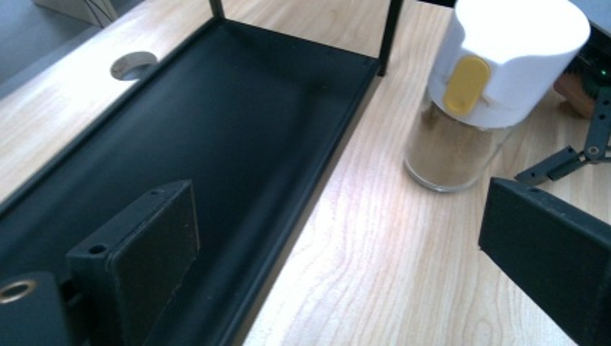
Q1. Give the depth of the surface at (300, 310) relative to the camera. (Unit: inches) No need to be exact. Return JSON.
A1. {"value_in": 8}

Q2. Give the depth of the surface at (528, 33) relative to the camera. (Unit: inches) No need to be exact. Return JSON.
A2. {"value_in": 5}

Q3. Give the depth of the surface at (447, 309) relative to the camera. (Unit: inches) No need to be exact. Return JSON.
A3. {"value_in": 8}

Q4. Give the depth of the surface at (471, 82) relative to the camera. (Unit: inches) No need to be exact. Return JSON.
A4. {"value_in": 6}

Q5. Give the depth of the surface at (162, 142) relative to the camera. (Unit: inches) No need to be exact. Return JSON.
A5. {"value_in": 10}

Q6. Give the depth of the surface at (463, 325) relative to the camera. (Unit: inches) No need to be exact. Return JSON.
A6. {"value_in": 7}

